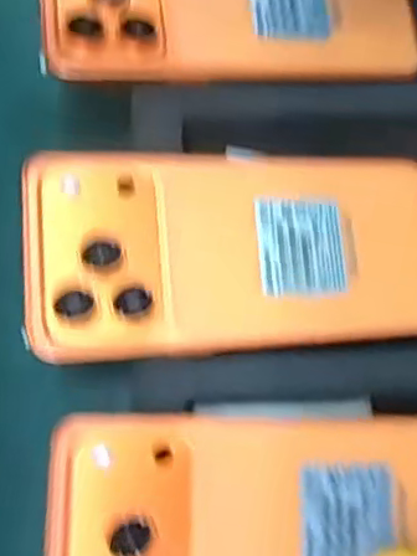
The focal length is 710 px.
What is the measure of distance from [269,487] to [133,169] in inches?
5.13

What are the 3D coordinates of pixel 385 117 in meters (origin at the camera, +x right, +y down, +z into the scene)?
(0.076, -0.069, 0.300)

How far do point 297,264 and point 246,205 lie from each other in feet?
0.102

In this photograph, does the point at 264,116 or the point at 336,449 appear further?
the point at 264,116

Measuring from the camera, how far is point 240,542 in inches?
9.82

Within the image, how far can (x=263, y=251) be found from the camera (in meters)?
0.277

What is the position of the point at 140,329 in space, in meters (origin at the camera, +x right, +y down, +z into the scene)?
(-0.024, 0.019, 0.261)

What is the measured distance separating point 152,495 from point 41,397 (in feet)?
0.262

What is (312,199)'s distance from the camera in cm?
29.0

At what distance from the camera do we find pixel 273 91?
0.990 ft

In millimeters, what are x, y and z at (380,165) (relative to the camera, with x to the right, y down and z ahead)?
(73, -48, 296)

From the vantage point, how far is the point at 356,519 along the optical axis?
0.838 feet

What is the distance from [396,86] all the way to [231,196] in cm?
9.0

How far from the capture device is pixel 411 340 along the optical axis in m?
0.275

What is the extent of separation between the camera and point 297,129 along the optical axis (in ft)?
1.010

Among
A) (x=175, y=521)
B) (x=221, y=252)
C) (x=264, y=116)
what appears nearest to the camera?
(x=175, y=521)

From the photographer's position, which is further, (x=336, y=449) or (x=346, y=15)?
(x=346, y=15)

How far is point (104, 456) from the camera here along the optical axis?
0.251 metres

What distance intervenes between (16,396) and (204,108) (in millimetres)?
144

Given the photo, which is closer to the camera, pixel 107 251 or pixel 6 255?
pixel 107 251

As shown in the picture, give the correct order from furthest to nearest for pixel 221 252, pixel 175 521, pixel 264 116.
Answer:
1. pixel 264 116
2. pixel 221 252
3. pixel 175 521

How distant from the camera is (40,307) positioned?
26.0 cm

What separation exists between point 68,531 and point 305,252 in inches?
5.27
